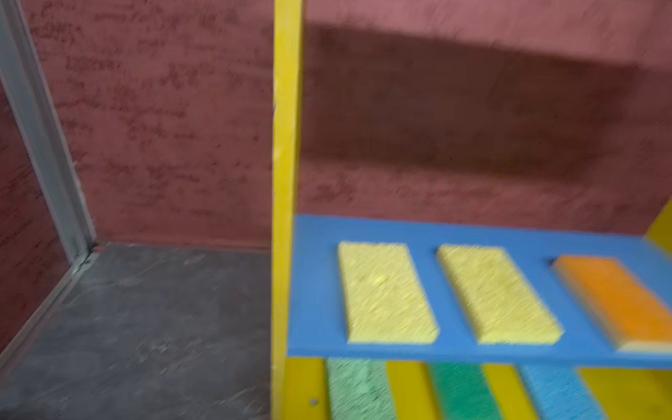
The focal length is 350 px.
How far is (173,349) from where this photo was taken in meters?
0.433

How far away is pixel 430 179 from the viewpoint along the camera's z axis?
60.1 centimetres

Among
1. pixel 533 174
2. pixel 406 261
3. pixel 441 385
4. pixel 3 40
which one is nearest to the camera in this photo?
pixel 406 261

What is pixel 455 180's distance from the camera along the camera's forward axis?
60.4 cm

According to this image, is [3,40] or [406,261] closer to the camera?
[406,261]

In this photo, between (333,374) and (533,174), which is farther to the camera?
(533,174)

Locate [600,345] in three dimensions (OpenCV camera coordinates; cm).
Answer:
(24.7, 11.9, 32.2)

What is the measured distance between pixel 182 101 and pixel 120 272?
260mm

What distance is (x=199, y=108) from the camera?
527 millimetres

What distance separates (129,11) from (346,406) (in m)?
0.519

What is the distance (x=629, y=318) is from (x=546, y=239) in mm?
152

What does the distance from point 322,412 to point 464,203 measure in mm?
412

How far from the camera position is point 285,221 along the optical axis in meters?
0.225

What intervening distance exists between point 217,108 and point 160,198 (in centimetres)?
18.3

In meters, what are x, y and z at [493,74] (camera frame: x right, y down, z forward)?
(0.223, -0.177, 0.525)

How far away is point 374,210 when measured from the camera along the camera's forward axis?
0.624m

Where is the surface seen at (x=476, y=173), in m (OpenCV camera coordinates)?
(0.233, -0.054, 0.600)

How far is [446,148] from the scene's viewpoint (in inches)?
22.63

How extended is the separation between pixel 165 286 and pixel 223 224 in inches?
5.66

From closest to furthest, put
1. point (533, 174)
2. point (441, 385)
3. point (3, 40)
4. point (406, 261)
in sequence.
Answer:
point (406, 261), point (441, 385), point (3, 40), point (533, 174)

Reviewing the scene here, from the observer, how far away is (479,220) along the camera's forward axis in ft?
2.124

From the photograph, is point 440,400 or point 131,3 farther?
point 131,3

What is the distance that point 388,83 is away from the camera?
52.2cm
